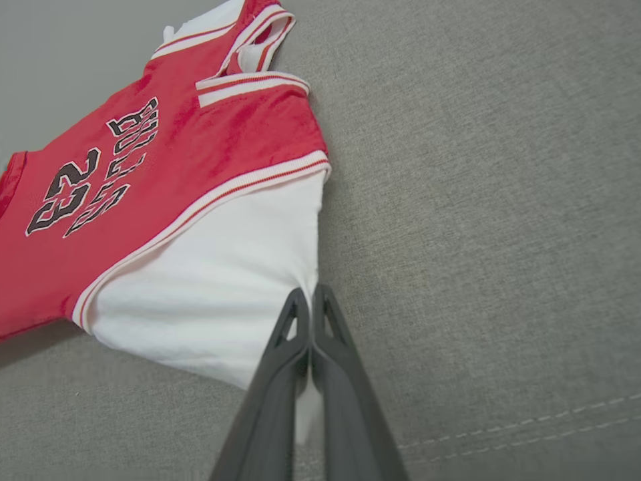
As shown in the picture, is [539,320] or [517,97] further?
[517,97]

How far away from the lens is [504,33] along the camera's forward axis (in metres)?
0.184

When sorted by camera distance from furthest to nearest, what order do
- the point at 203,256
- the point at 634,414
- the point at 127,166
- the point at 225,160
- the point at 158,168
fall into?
the point at 127,166, the point at 158,168, the point at 225,160, the point at 203,256, the point at 634,414

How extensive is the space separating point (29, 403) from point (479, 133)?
1.021 feet

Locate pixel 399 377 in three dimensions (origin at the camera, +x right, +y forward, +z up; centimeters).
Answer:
(3.0, 12.5, -5.3)

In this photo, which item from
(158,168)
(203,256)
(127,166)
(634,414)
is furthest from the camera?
(127,166)

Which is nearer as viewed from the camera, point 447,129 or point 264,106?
point 447,129

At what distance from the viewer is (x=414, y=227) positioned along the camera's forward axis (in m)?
0.151

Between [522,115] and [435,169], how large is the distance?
4.5 cm

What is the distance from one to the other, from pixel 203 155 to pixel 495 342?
0.185 metres

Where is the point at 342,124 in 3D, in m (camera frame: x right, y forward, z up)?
(0.012, 0.195, 0.066)

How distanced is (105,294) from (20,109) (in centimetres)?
85.8

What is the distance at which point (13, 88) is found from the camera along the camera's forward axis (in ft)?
2.235

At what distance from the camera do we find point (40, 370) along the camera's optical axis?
204 millimetres

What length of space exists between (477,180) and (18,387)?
0.311 m

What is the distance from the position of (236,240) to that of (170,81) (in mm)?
239

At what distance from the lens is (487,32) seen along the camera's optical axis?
18.9cm

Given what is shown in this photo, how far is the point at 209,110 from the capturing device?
222mm

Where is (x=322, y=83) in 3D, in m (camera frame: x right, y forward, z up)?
(0.001, 0.220, 0.100)

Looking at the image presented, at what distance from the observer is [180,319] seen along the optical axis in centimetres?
14.8

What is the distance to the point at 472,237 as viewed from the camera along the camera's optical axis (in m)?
0.140

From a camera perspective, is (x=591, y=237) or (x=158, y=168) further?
(x=158, y=168)

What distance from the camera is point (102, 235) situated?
219 millimetres
